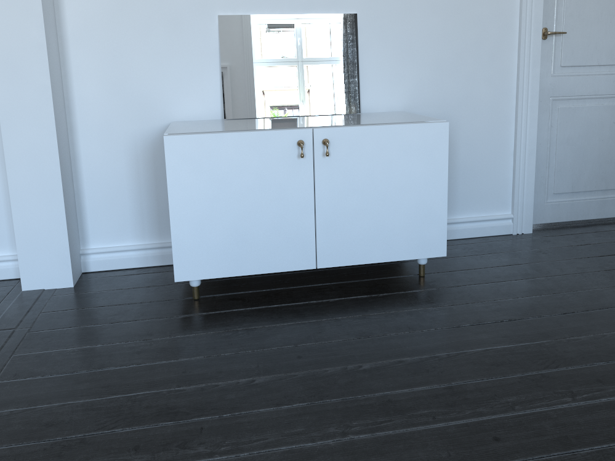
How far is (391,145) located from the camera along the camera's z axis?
2290 mm

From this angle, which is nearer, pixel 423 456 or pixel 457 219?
pixel 423 456

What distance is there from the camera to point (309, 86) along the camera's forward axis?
267 centimetres

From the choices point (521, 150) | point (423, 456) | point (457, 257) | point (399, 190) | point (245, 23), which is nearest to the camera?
point (423, 456)

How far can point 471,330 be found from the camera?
2083mm

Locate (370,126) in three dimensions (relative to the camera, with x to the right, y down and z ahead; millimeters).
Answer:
(265, -437, 2248)

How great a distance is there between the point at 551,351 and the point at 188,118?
1.87 metres

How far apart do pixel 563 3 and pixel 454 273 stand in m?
1.65

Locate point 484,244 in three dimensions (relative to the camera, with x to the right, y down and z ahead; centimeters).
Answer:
(97, 7, 298)

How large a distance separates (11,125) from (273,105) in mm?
1179

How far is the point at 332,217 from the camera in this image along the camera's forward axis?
2.33m

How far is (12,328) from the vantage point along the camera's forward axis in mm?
2195

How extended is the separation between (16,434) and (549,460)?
1.43 metres

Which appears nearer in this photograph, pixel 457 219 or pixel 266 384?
pixel 266 384

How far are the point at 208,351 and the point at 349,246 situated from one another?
754 millimetres

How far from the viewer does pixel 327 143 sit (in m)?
2.19

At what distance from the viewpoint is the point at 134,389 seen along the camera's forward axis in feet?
5.86

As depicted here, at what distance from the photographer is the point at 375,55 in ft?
8.92

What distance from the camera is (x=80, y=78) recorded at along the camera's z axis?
8.21 ft

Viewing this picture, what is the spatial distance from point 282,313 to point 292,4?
148 centimetres

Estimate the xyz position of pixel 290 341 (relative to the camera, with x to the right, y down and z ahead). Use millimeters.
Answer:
(-63, 401, 2040)

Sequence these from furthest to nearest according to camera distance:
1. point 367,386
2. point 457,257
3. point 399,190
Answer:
point 457,257, point 399,190, point 367,386

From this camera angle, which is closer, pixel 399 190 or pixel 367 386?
pixel 367 386
